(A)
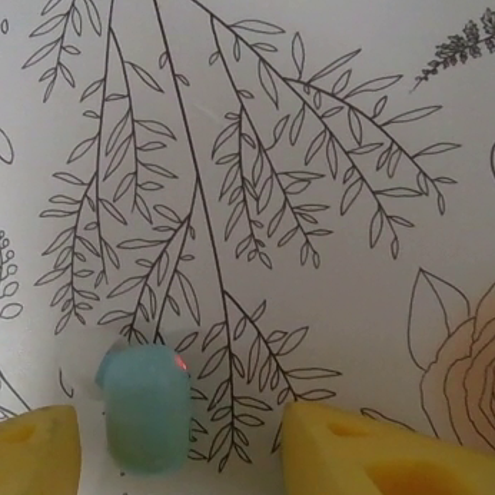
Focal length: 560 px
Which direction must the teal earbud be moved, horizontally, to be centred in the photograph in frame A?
right

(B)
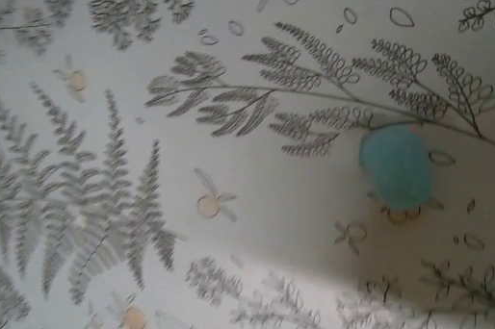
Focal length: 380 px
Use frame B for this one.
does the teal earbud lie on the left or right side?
right

